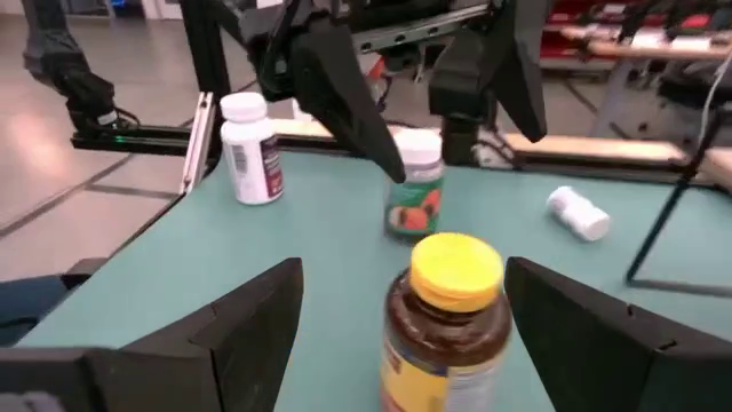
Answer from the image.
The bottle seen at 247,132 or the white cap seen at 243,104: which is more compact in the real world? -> white cap
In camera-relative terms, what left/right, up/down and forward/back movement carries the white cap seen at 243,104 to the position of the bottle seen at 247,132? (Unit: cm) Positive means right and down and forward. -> 0.4, 3.0, 0.5
